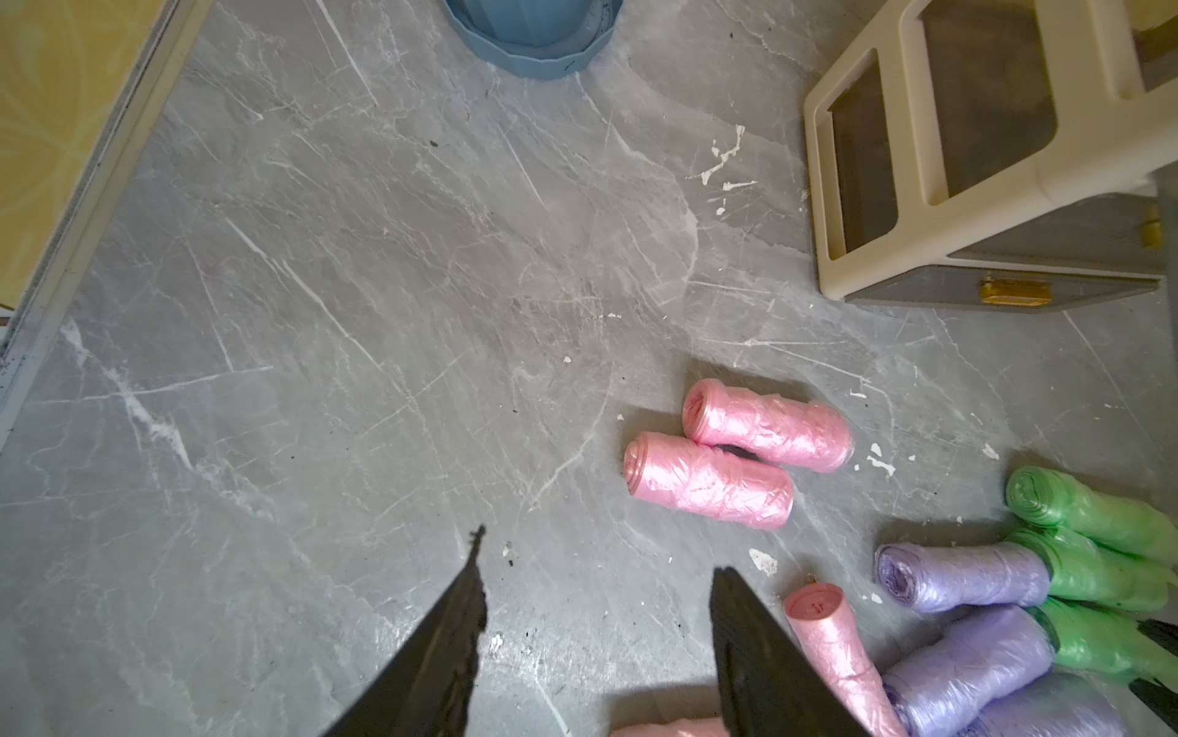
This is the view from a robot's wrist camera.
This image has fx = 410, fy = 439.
Which way, right or left in the camera's view, would the green roll seen at column 1049, row 497 move if kicked on the side turned toward the pink roll seen at column 795, row 433?
=> Right.
In a horizontally flipped copy of this photo, is the green roll seen at column 1049, row 497 to the left or right of the pink roll seen at column 795, row 433?
=> Left.
To hold on to the lilac roll seen at column 934, row 579 for as long as possible while panning, which way should the camera go, right or left?
=> Right.
Suppose the photo is turned upside down. Does the pink roll seen at column 795, row 433 end up nearer the top than the lilac roll seen at column 934, row 579?
=> No.
